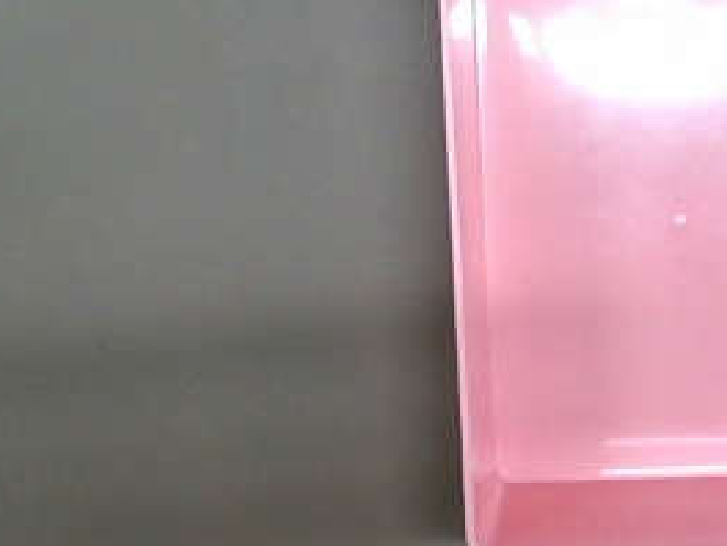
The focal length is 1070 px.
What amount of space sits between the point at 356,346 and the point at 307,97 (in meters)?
0.141

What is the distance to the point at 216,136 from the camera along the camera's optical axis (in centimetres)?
62.7

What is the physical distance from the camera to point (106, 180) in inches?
25.22

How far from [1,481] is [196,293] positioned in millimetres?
174

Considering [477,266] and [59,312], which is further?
[59,312]

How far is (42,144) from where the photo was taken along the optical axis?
2.112ft

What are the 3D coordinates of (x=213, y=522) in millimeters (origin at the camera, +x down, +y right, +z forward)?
(154, -91, 660)

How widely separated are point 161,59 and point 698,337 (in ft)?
1.109

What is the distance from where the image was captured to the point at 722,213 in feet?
1.927

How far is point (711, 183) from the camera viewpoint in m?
0.586

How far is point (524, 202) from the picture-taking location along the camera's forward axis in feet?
1.980

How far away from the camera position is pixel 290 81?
24.27 inches

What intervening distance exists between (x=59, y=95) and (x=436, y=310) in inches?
9.46

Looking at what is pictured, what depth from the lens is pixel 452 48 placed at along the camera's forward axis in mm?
514

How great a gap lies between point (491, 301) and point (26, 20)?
0.297 metres

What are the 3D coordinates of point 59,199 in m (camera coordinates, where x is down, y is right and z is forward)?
(-0.039, -0.170, 0.647)

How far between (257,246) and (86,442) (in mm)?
162

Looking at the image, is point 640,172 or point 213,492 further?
point 213,492

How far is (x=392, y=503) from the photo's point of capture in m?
0.640

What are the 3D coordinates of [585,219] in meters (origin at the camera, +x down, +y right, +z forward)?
(-0.030, 0.125, 0.600)

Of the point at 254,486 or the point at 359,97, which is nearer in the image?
the point at 359,97
